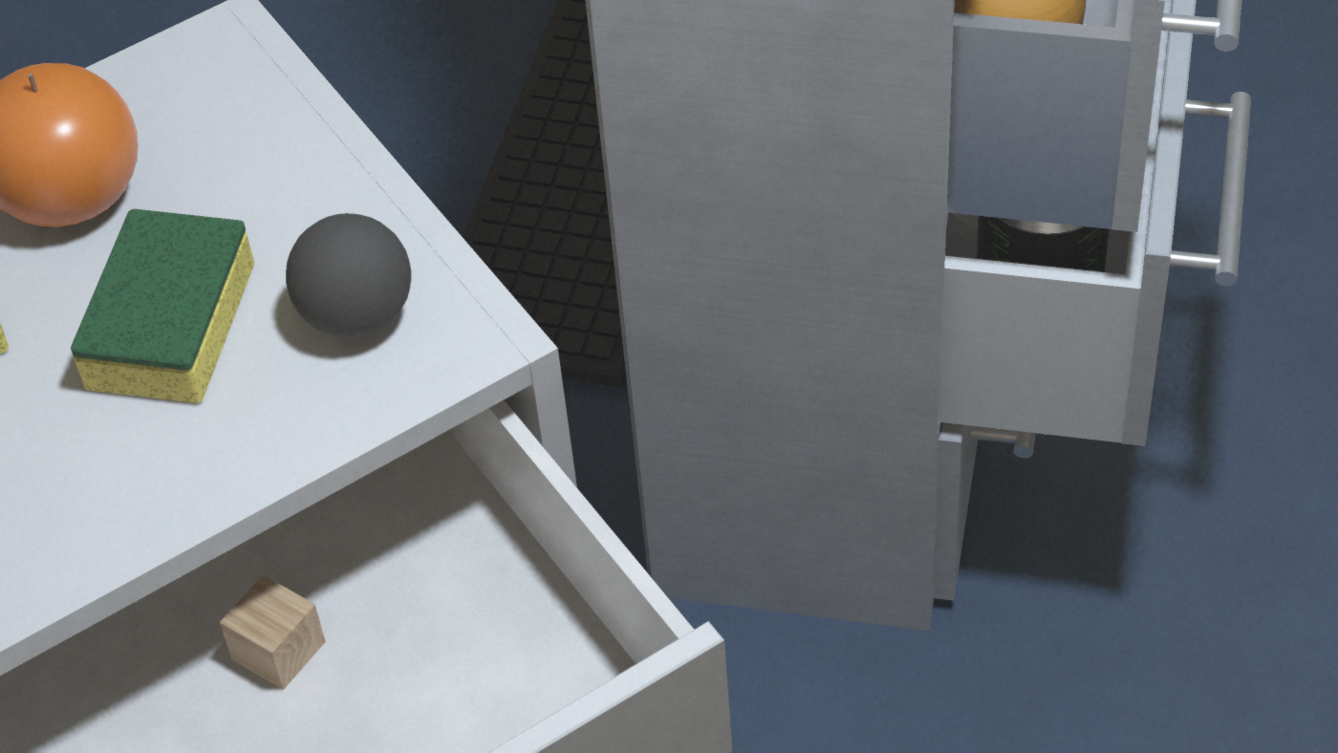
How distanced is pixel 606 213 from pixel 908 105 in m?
0.537

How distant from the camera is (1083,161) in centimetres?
123.2

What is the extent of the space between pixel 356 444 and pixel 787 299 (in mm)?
245

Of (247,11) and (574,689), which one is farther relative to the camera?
(247,11)

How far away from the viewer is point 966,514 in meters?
1.558

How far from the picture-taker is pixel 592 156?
1.754 meters

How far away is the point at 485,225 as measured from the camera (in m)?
1.717

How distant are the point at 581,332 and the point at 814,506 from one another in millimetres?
265

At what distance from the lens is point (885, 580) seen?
1.494 meters

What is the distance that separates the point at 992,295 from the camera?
1.316 meters

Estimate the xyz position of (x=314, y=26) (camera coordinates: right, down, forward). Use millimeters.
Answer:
(-246, -244, 1867)

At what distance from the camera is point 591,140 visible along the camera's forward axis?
1.759 m

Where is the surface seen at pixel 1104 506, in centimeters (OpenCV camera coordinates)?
(25.5, 7.6, 157.2)

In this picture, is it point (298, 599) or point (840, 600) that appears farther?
point (840, 600)

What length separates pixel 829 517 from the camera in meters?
1.457

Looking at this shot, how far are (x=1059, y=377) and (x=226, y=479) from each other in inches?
16.92

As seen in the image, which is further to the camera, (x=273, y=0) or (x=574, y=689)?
(x=273, y=0)
